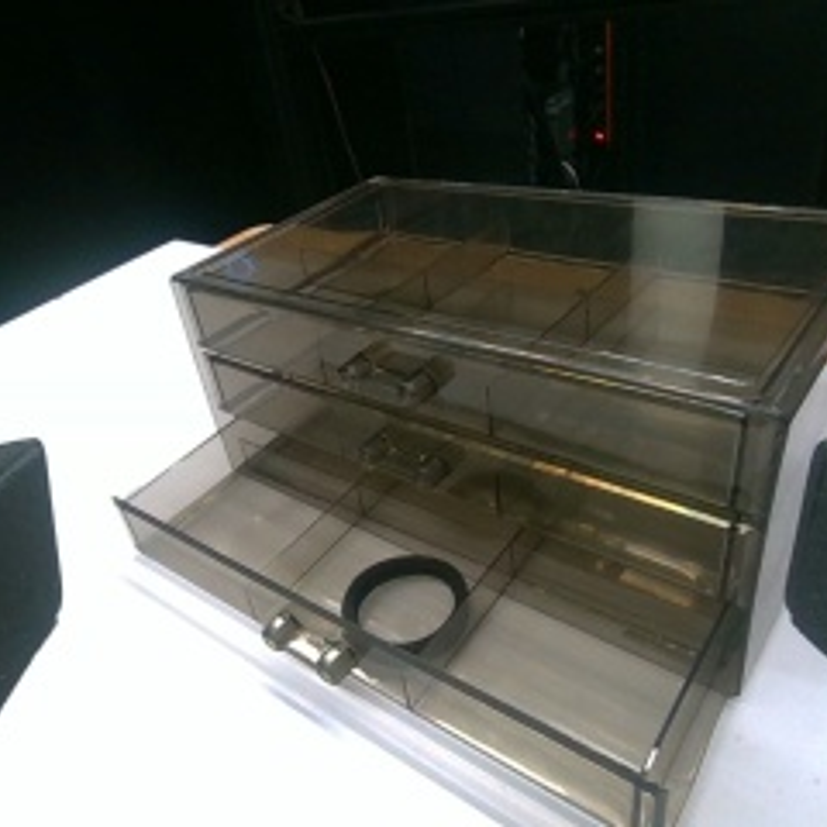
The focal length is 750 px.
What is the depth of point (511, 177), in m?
1.776
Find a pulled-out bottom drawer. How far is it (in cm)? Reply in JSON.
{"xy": [570, 680], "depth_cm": 23.7}
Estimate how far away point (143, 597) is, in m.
0.305
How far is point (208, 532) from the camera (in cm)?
32.9
